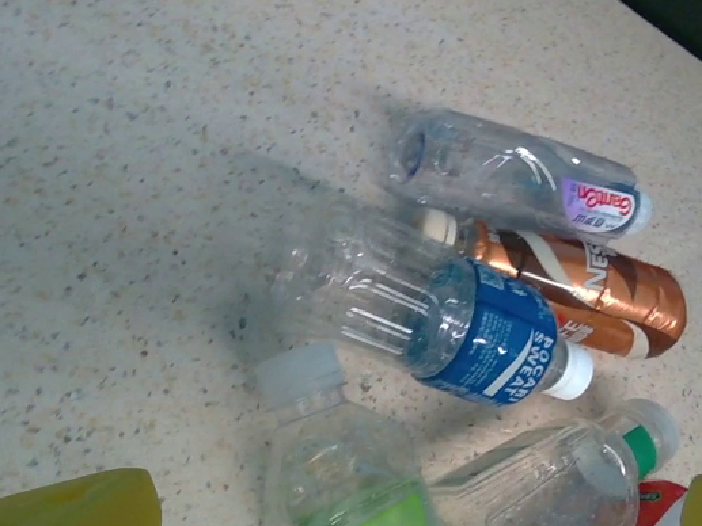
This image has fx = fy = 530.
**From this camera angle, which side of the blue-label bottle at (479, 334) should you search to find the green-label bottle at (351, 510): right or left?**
Left

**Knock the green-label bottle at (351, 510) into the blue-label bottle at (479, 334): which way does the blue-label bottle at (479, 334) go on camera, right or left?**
Right

